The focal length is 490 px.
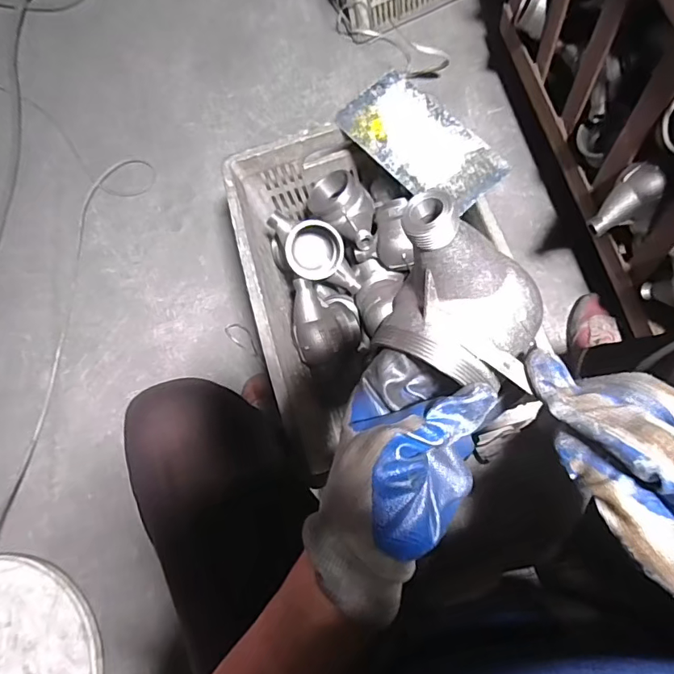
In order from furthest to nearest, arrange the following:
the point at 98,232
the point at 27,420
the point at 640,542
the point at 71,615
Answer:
the point at 98,232 > the point at 27,420 > the point at 71,615 > the point at 640,542

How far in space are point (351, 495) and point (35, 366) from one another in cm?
90.8

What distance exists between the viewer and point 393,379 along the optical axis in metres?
0.263

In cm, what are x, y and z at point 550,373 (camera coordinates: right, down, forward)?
(10.4, 1.8, 22.9)

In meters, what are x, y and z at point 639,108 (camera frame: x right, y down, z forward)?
(0.377, -0.283, 0.594)

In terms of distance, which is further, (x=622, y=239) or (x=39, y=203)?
(x=39, y=203)

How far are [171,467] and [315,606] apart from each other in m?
0.174

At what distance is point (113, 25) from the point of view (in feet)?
3.939

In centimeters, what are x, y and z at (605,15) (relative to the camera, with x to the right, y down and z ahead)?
(34.4, -40.9, 61.7)

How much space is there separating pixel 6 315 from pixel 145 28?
0.708 meters

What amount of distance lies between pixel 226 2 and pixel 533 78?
29.44 inches

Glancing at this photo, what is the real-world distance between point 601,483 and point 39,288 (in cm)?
105.9

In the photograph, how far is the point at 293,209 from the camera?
0.823 meters

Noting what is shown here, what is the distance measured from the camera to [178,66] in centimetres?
114.0

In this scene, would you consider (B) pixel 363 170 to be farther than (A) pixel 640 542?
Yes

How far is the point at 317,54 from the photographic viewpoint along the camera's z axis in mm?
1101

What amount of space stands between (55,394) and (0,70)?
798 mm

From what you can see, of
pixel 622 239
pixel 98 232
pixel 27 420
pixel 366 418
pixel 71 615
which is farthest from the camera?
pixel 98 232

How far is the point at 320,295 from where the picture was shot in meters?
0.789

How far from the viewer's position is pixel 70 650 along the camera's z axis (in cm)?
75.2

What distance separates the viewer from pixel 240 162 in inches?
28.14

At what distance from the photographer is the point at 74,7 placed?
48.62 inches

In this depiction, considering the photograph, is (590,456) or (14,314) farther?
(14,314)
